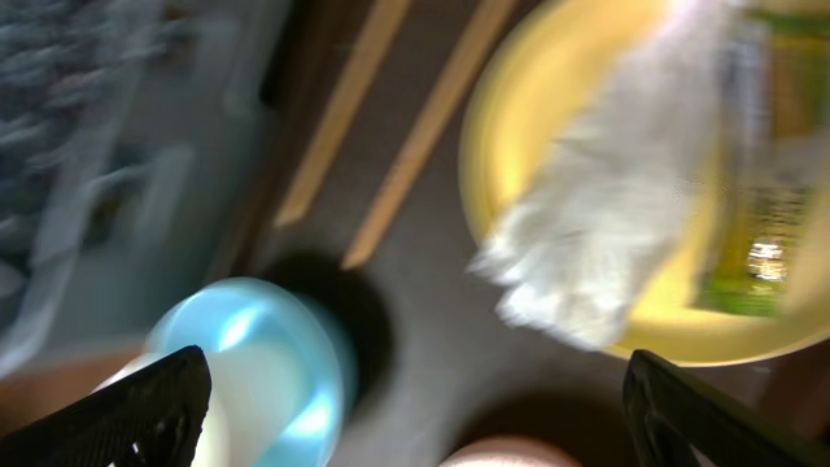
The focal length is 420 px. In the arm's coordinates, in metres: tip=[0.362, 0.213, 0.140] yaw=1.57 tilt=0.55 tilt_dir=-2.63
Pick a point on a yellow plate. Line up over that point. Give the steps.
Yellow plate: pixel (551, 65)
Going straight down, the gripper lands at: (488, 307)
Offset right in the image ≈ 0.036 m
Offset up in the image ≈ 0.127 m
Image right, in the arm's axes = (cos(yaw), sin(yaw)) = (cos(1.57), sin(1.57)) = (0.001, 1.000)
Image up, in the arm's axes = (-sin(yaw), cos(yaw)) = (-1.000, 0.001)
Move = offset right × image right + offset up × image up = 0.036 × (0.001, 1.000) + 0.127 × (-1.000, 0.001) = (-0.127, 0.036) m
Target = tip + move = (0.362, 0.213) + (-0.127, 0.036) = (0.235, 0.249) m
Distance to move = √((-0.127)² + 0.036²) = 0.132 m
Lined up before moving (within 0.02 m)? 0.132 ≥ 0.02, so no
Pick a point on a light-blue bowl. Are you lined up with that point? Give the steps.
Light-blue bowl: pixel (240, 311)
Going straight down, the gripper lands at: (488, 307)
Offset right in the image ≈ -0.148 m
Offset up in the image ≈ -0.006 m
Image right, in the arm's axes = (cos(yaw), sin(yaw)) = (cos(1.57), sin(1.57)) = (0.001, 1.000)
Image up, in the arm's axes = (-sin(yaw), cos(yaw)) = (-1.000, 0.001)
Move = offset right × image right + offset up × image up = -0.148 × (0.001, 1.000) + (-0.006) × (-1.000, 0.001) = (0.006, -0.148) m
Target = tip + move = (0.362, 0.213) + (0.006, -0.148) = (0.368, 0.065) m
Distance to move = √(0.006² + (-0.148)²) = 0.148 m
Lined up (within 0.02 m)? 0.148 ≥ 0.02, so no
